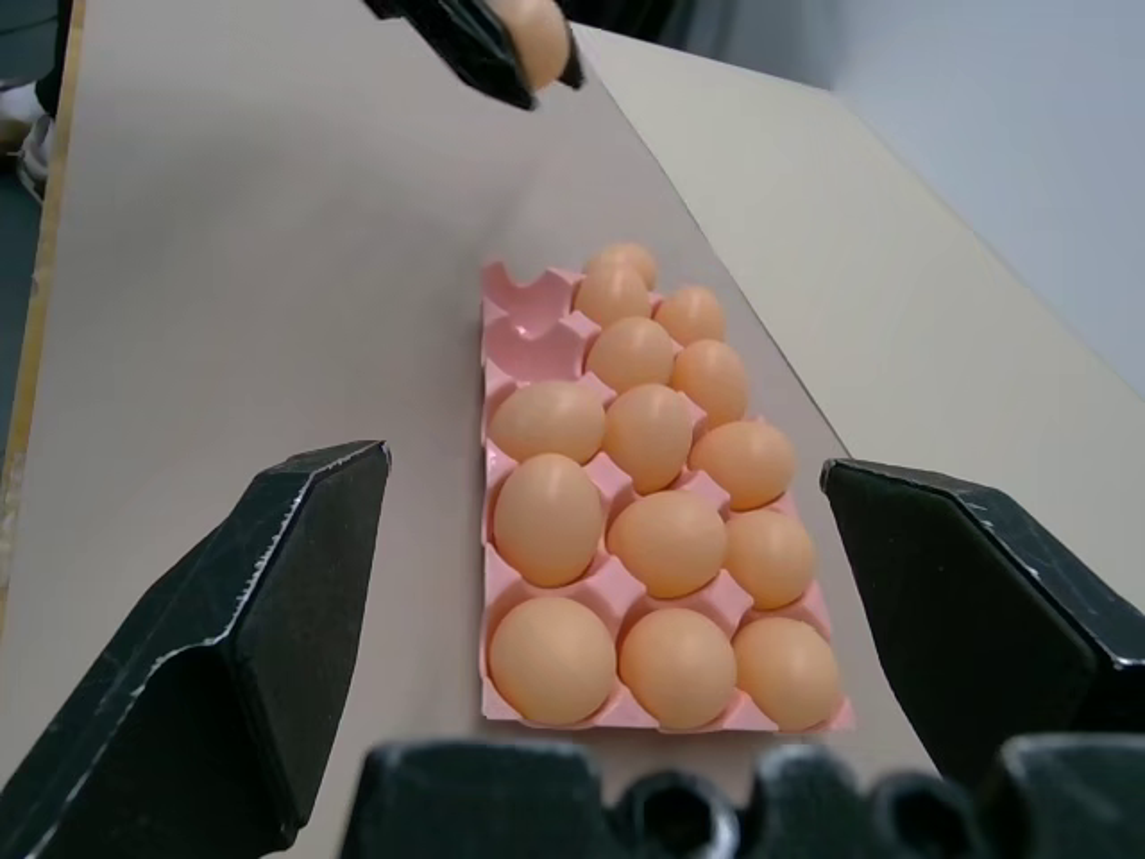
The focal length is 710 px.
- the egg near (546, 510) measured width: 0.041 metres.
